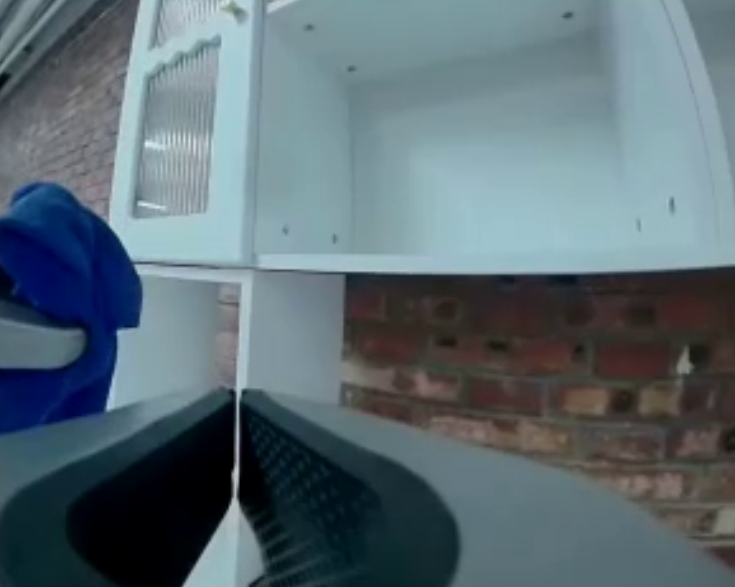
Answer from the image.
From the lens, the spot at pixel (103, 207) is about 107 cm away.
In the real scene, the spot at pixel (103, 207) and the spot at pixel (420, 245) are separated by 109 cm, point to point.
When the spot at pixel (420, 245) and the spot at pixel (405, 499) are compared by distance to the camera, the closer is the spot at pixel (405, 499).
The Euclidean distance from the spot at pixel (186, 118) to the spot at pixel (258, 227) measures 20 cm.
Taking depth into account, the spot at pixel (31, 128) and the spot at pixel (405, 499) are 248 cm apart.
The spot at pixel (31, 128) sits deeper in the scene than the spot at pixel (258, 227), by 106 cm.
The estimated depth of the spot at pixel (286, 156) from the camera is 44 cm.
